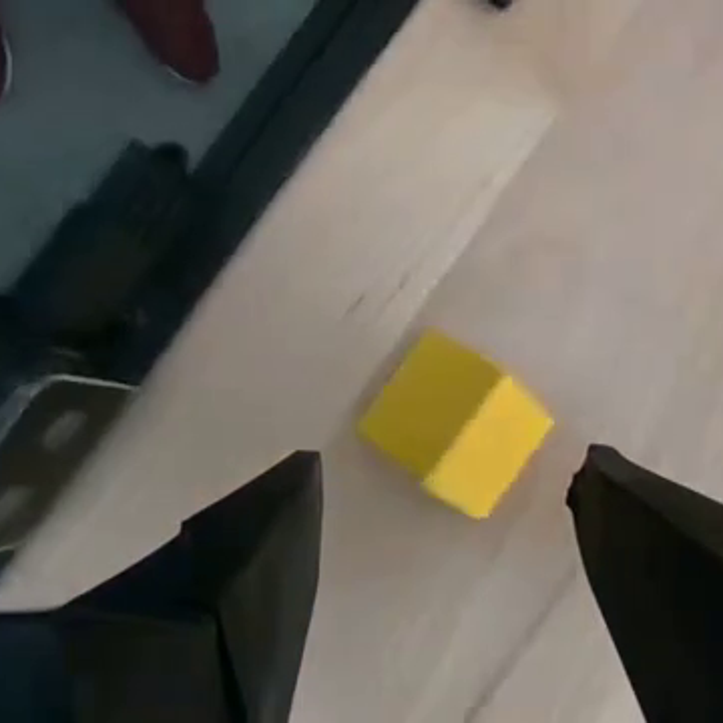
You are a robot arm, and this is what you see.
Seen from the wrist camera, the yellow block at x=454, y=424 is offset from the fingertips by 5 millimeters to the right.
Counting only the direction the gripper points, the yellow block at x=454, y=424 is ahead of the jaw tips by 34 millimeters.
